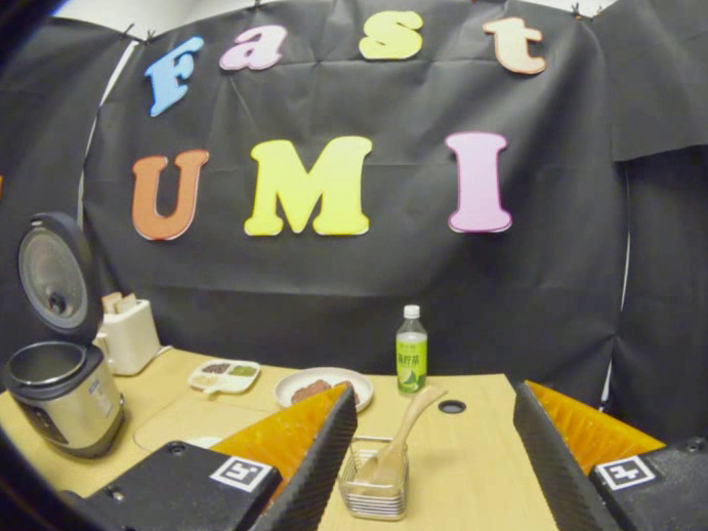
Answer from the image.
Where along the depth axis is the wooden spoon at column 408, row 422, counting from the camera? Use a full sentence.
Judging by eye, the wooden spoon at column 408, row 422 is 0.348 meters from the camera.
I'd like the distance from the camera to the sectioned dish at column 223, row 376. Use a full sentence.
The depth of the sectioned dish at column 223, row 376 is 0.700 meters.
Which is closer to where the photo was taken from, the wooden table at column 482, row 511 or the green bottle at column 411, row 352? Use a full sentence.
Between the wooden table at column 482, row 511 and the green bottle at column 411, row 352, the one closer to the camera is the wooden table.
